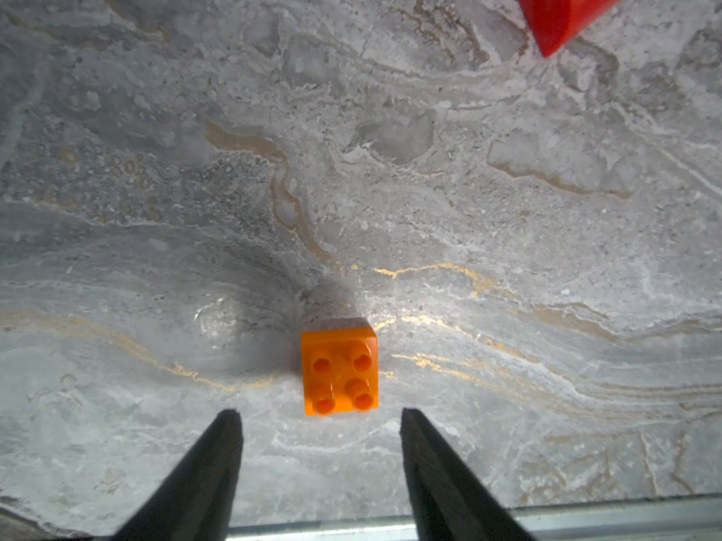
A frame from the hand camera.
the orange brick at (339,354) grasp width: 31 millimeters
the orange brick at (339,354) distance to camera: 123 millimeters
